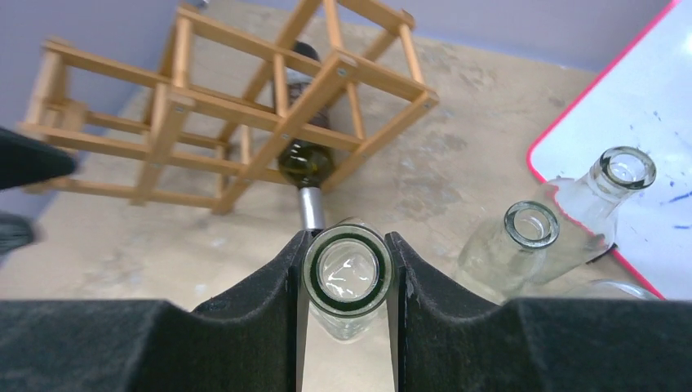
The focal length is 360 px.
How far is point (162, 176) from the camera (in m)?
0.576
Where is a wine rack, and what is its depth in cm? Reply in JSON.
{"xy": [65, 114], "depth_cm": 43.7}
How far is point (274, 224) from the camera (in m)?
0.512
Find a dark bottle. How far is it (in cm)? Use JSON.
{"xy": [306, 161], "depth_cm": 43.0}
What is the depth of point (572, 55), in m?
0.523
